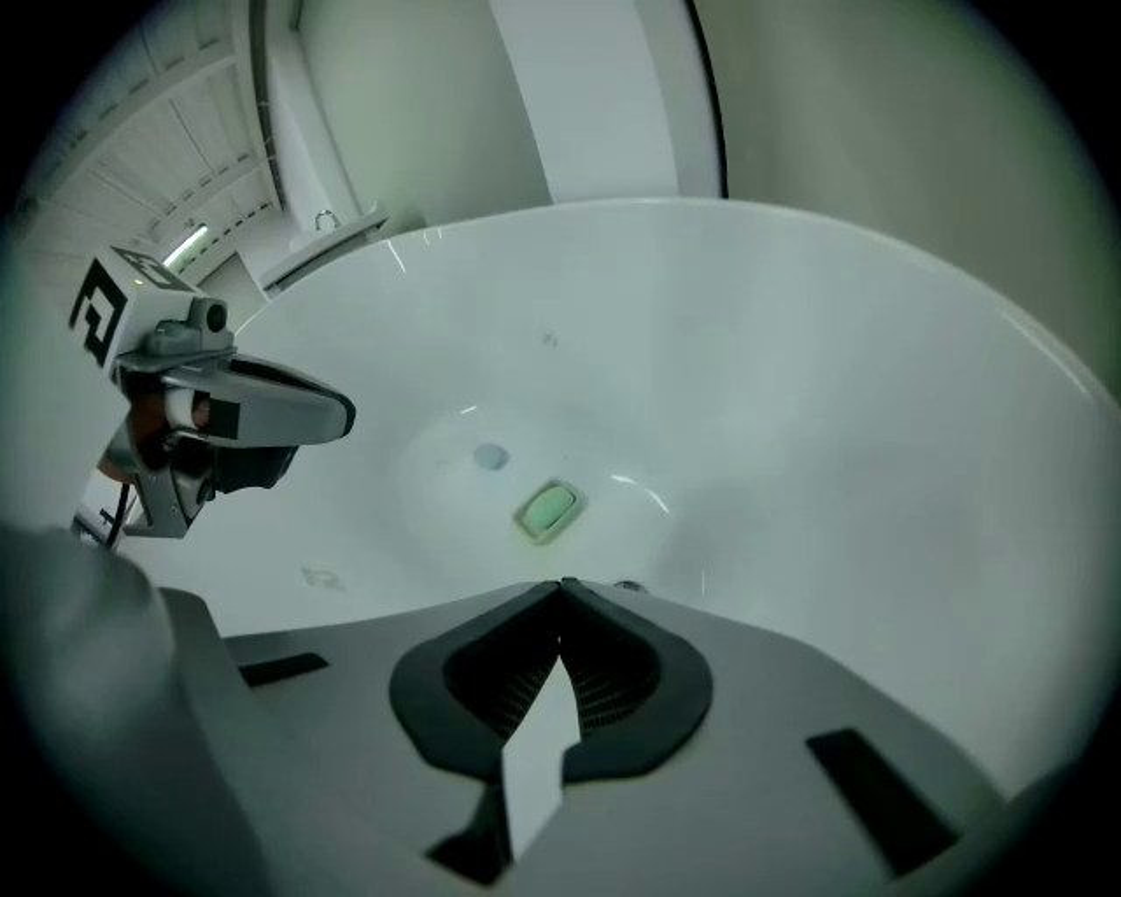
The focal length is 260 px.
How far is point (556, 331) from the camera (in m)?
0.427
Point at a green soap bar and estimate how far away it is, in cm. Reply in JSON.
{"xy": [550, 505], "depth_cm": 45.5}
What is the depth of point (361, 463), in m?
0.612
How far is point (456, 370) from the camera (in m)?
0.664
